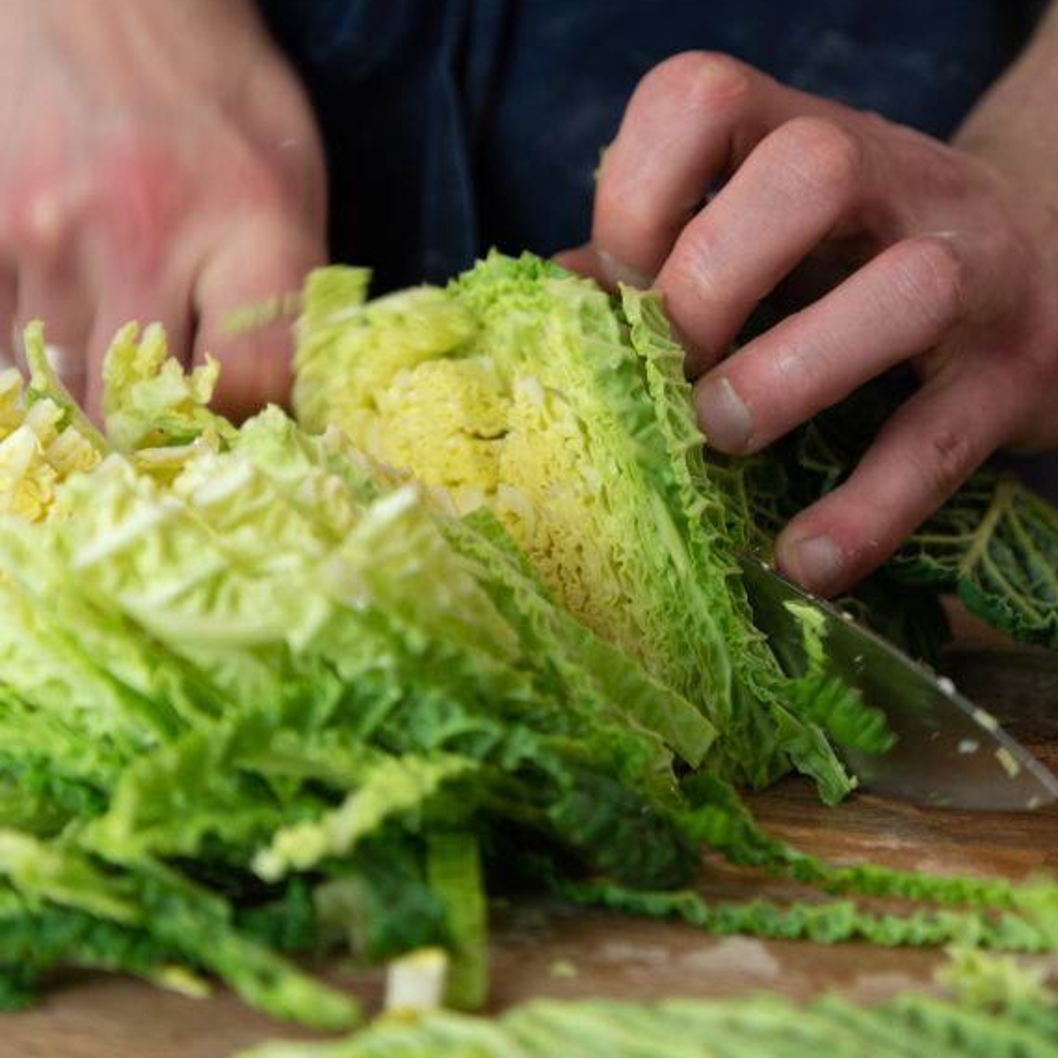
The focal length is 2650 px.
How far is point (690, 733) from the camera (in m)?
0.520
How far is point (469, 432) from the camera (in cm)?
56.9
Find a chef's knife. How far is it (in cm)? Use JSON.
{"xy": [910, 709], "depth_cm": 51.7}
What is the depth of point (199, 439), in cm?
54.6
